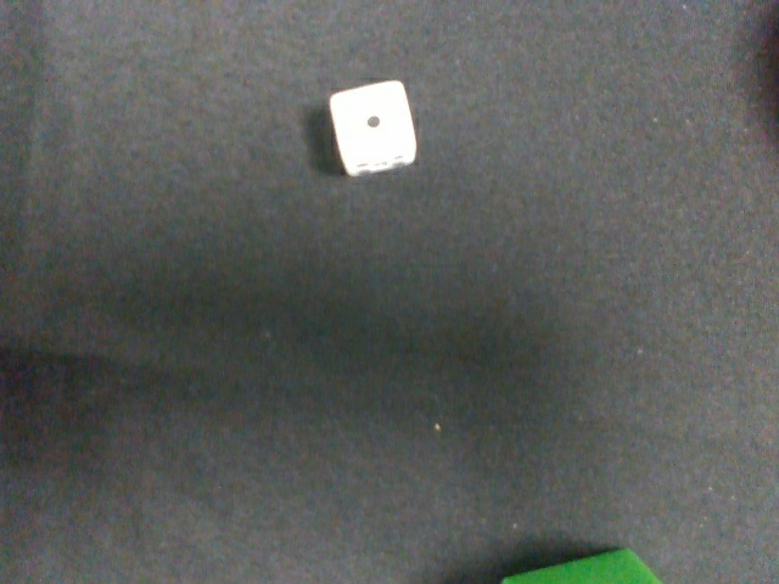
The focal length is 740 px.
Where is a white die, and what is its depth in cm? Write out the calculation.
Pixel: (371, 114)
Opposite edges: (336, 137), (411, 119)
Span in the image = √((411 - 336)² + (137 - 119)²) = 77 px
True span ≈ 1.7 cm
Distance from the camera = focal length × true span / span in the image = 740 × 1.7 / 77 = 16.3 cm
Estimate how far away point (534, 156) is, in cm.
17.6
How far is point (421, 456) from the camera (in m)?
0.18
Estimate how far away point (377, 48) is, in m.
0.18
